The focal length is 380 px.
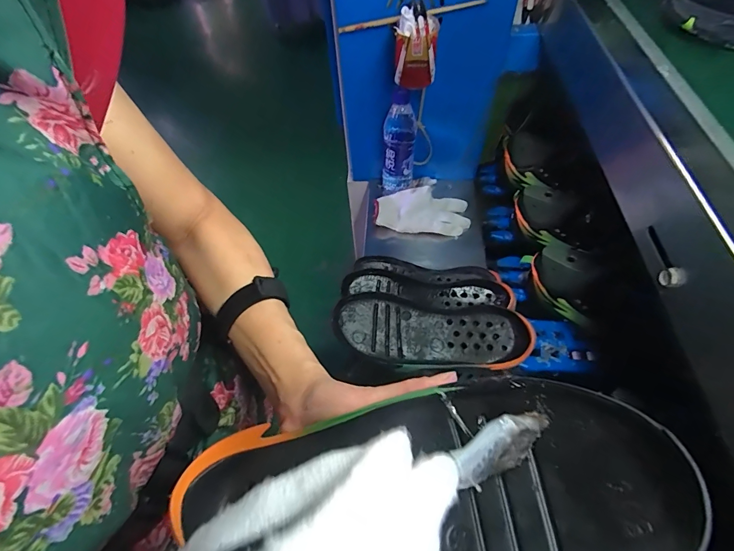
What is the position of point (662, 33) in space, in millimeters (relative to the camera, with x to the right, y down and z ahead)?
(342, -281, 451)

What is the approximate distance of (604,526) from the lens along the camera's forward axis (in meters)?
0.169

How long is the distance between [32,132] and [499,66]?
706 millimetres

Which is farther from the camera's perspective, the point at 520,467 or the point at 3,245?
the point at 520,467

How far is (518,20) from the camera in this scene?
64.3 cm

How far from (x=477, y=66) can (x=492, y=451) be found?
2.275 ft

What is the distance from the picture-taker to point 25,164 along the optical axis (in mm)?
159

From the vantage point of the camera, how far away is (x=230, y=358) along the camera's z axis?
37.8 cm

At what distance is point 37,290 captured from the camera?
0.502 ft

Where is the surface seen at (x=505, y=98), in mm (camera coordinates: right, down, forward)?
(259, -334, 723)

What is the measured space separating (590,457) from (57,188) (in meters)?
0.278

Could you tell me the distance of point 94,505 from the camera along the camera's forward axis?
19.5 centimetres

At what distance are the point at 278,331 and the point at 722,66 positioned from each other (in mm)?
570

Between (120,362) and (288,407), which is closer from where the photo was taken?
(120,362)

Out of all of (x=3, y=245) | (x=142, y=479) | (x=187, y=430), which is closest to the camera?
(x=3, y=245)

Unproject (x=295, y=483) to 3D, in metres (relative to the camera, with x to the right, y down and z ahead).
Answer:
(-0.032, 0.092, 0.171)

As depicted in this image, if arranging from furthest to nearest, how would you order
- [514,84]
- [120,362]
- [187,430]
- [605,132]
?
1. [514,84]
2. [605,132]
3. [187,430]
4. [120,362]

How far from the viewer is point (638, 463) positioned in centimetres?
17.4

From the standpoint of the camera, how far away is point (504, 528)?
0.621 ft

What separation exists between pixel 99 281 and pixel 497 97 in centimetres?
74.4

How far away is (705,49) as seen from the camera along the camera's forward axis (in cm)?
43.2

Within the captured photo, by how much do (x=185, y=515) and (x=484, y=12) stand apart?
73.3 centimetres

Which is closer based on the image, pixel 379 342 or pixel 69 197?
pixel 69 197
